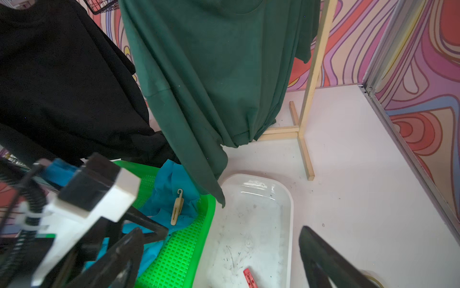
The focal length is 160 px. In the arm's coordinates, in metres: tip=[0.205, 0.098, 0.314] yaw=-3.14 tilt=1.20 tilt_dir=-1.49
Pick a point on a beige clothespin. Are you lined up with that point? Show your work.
Beige clothespin: at (176, 207)
Going straight down, the gripper lands at: (254, 278)
Error right in the image ≈ -0.163 m
Error up in the image ≈ 0.121 m
Image right, in the arm's axes = (cos(yaw), sin(yaw)) = (cos(-3.14), sin(-3.14)) = (-1.000, -0.002)
Image up, in the arm's axes = (-sin(yaw), cos(yaw)) = (0.002, -1.000)
Move = error right × image right + error up × image up = -0.163 × (-1.000, -0.002) + 0.121 × (0.002, -1.000) = (0.163, -0.121) m
Target = tip + move = (0.205, 0.098) + (0.163, -0.121) = (0.368, -0.023) m
Distance to move = √(0.163² + (-0.121)²) = 0.203 m
Lined up (within 0.02 m)? 0.203 ≥ 0.02, so no
